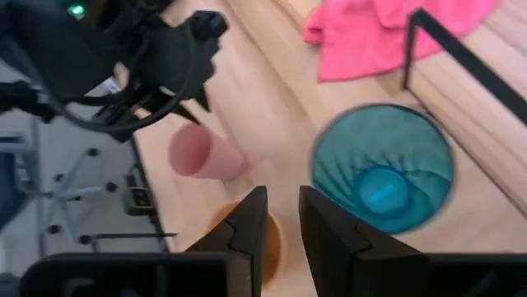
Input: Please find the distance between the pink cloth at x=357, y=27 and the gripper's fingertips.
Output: The straight-line distance between the gripper tips and the pink cloth at x=357, y=27 is 41.0 centimetres.
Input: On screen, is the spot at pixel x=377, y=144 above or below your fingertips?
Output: In the camera image, the spot at pixel x=377, y=144 is above the fingertips.
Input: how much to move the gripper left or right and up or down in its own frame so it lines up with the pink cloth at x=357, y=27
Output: The in-plane displacement from the gripper axis to the pink cloth at x=357, y=27 amounts to 14.1 centimetres right and 9.1 centimetres up.
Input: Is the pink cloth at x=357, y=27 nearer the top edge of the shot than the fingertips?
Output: Yes.
